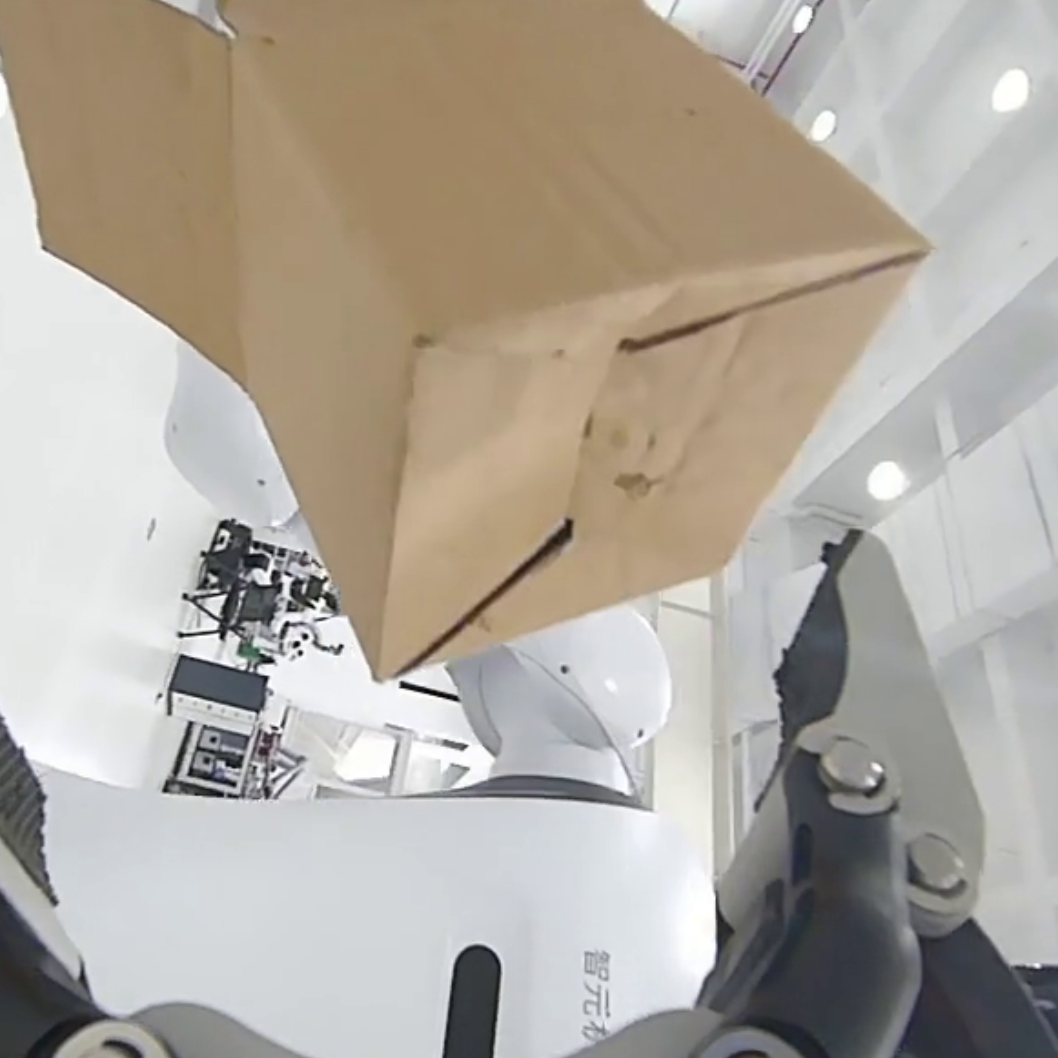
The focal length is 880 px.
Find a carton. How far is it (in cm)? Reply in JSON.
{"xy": [494, 303], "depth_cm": 10.9}
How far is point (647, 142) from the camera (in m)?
0.135
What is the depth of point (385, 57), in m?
0.149
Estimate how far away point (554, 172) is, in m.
0.129
